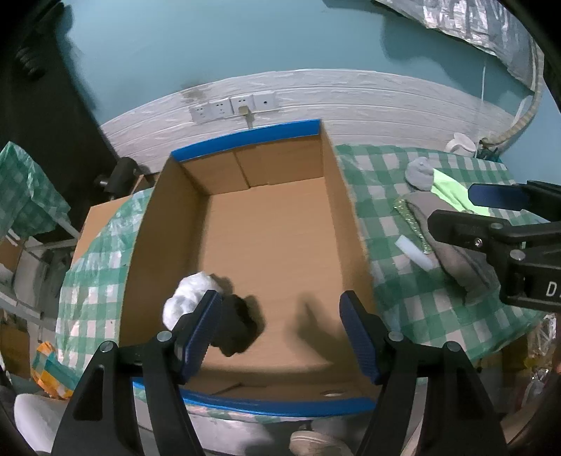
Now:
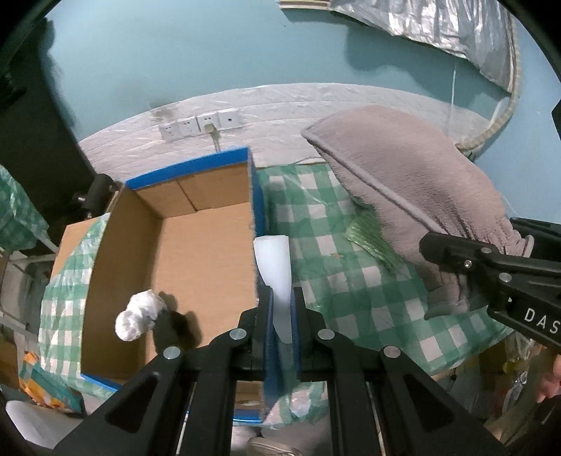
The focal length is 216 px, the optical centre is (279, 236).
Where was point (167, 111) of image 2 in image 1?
[199, 92]
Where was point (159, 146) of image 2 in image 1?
[189, 128]
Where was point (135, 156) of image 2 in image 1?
[163, 138]
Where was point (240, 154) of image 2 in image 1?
[311, 126]
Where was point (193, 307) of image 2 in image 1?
[254, 291]
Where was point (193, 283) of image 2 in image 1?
[252, 265]
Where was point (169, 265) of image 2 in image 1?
[220, 244]
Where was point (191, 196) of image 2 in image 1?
[247, 171]
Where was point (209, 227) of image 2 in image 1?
[266, 204]
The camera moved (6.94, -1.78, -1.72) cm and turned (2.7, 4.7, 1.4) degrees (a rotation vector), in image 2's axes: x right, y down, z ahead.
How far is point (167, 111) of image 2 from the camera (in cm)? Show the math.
Same point in image 1: (199, 92)
Lens distortion: too large to triangulate
Estimated depth ~ 64.3 cm
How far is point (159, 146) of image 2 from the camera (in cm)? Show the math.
Same point in image 1: (189, 128)
Lens distortion: too large to triangulate
Estimated depth ~ 77.1 cm
